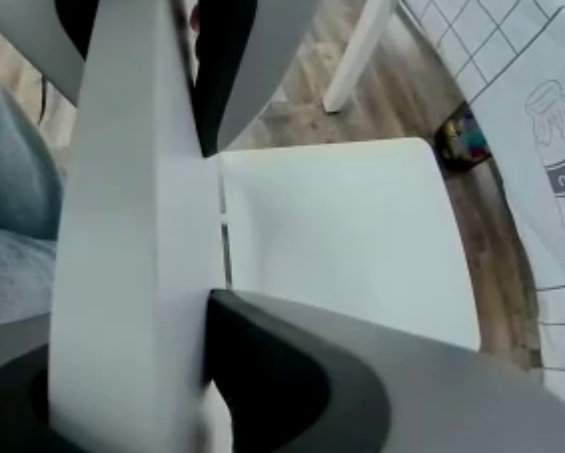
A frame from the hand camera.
how far the surface at (306, 68) from the surface at (374, 4)
[inches] Roughly is fine.
Answer: As the crow flies, the surface at (306, 68) to the surface at (374, 4) is 20 in.
whats closer to the camera the surface at (140, 48) or the surface at (374, 4)
Answer: Of the surface at (374, 4) and the surface at (140, 48), the one nearer the lens is the surface at (140, 48).
Seen from the camera, which is farther off, the surface at (420, 122) or the surface at (200, 120)?
Answer: Between the surface at (420, 122) and the surface at (200, 120), the object deeper in the scene is the surface at (420, 122).
Camera-to-surface at (332, 88) range (inches)? Roughly is fine.
Answer: The camera depth at the surface at (332, 88) is 37 in.
does the camera sit more than 20 in from the surface at (306, 68)
Answer: yes
Give the 3D distance separating the surface at (420, 122) and the surface at (136, 122). [inches] Roughly is fine.
Answer: The Euclidean distance from the surface at (420, 122) to the surface at (136, 122) measures 49 in.
Estimate how far from the lens the surface at (136, 122) is. [inches] Roughly is fine.
Answer: The camera sees the surface at (136, 122) at a depth of 2 in.
